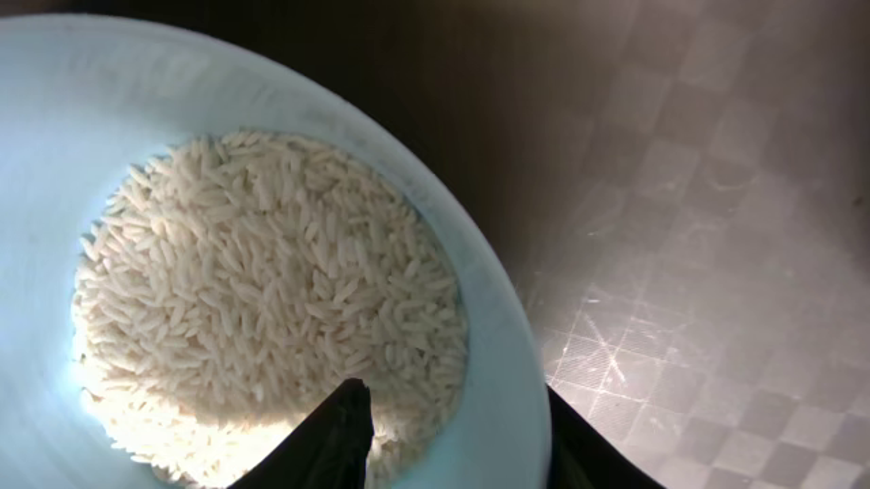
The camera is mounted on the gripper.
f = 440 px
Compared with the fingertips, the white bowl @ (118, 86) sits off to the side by 6 cm to the left.
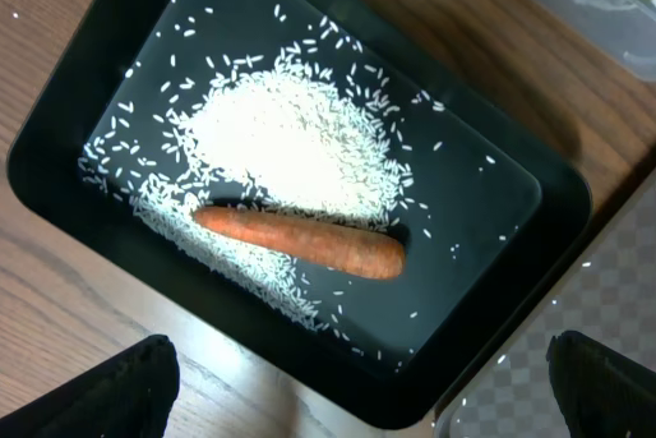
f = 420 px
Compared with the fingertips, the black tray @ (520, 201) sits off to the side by 10 cm to the right.
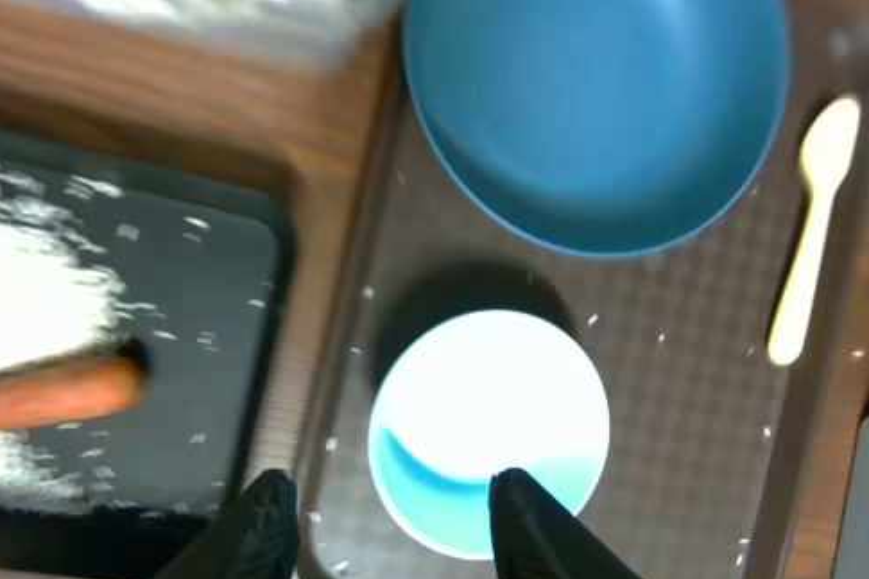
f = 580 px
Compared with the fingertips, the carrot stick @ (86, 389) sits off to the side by 14 cm to the left.
